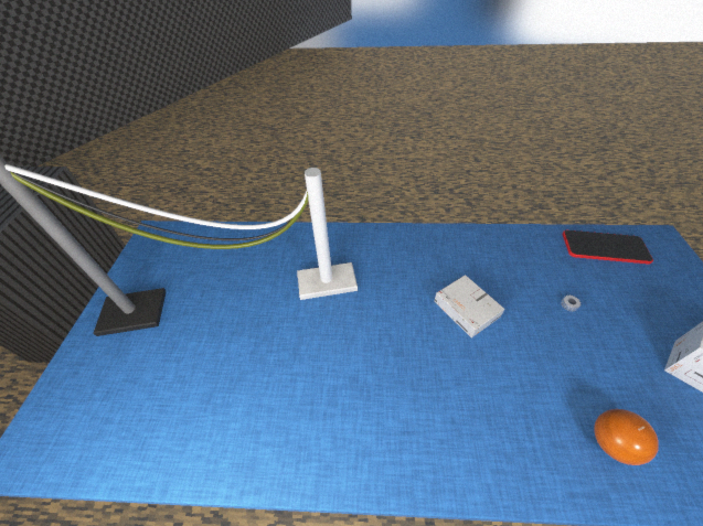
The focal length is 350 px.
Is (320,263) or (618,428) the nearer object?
(618,428)

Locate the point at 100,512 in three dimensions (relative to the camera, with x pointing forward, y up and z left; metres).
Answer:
(1.229, -0.888, 0.893)

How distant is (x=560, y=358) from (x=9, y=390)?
2.134 metres

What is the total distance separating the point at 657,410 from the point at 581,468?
0.534 feet

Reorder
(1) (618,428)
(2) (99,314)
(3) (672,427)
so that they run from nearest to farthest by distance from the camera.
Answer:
(1) (618,428) → (3) (672,427) → (2) (99,314)

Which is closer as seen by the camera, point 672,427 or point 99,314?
point 672,427

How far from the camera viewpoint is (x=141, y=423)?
1.729 feet

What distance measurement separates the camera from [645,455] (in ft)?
1.432

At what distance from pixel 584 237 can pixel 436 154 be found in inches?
81.62

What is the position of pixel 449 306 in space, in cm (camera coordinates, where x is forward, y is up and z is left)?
(61.9, -7.7, -17.6)

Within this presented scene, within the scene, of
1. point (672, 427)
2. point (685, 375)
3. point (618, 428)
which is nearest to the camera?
point (618, 428)

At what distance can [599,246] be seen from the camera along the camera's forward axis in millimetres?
728

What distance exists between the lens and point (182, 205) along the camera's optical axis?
2.343 m

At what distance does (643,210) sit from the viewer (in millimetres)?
2187

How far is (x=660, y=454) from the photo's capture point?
48.2 centimetres

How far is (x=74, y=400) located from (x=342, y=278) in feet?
1.591

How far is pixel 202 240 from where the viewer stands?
2.570 ft

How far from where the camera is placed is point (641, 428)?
0.440 metres

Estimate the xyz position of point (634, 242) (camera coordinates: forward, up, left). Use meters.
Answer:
(0.734, 0.045, -0.599)

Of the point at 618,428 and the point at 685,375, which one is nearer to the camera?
the point at 618,428

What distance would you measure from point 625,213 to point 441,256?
2.119 meters

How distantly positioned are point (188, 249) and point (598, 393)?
816 millimetres

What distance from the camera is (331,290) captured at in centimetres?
66.4
